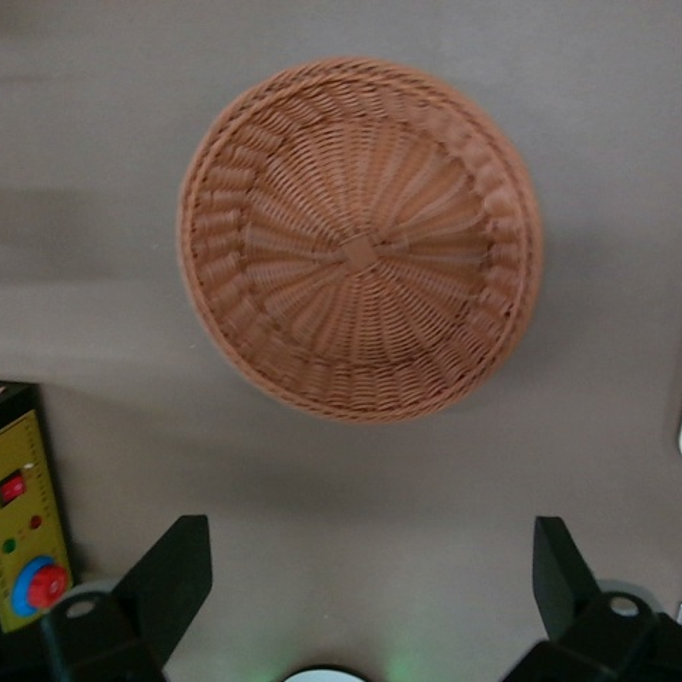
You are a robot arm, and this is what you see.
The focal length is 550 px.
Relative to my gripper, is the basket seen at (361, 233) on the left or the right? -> Left.
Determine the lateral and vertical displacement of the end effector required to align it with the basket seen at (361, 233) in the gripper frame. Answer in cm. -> 3.4 cm to the left, 9.8 cm up.
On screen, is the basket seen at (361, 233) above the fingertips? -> Yes.
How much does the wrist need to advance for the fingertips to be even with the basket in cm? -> Around 33.6 cm.
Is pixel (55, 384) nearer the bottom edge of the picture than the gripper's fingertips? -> No.
